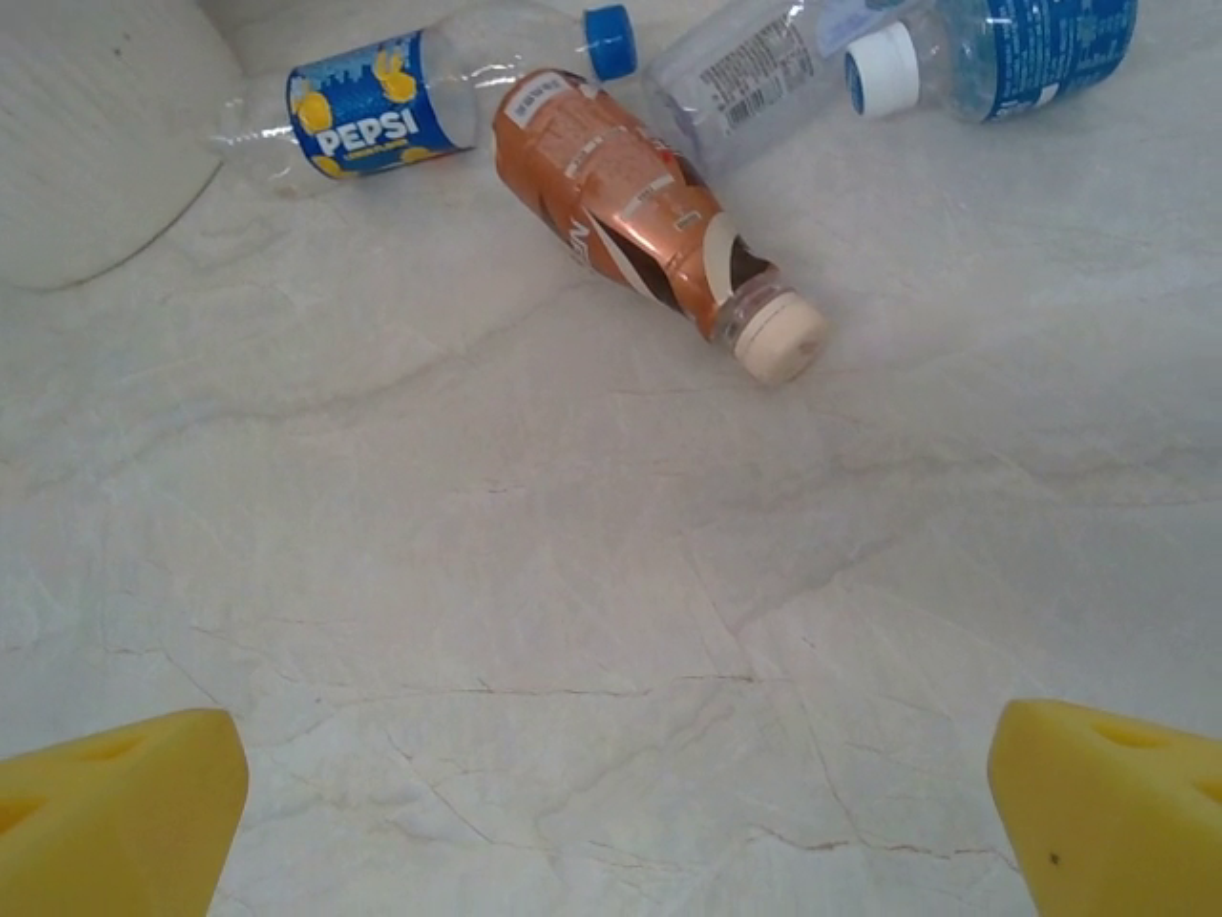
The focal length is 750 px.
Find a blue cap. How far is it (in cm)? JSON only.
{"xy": [604, 33], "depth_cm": 34.1}
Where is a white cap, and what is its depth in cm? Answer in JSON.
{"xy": [881, 65], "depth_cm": 28.1}
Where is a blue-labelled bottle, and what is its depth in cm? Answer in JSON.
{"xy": [982, 58], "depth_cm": 26.9}
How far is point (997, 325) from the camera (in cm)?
27.2
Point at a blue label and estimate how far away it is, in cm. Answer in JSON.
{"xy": [363, 115], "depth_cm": 36.5}
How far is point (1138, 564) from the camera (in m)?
0.229
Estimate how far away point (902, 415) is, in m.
0.271
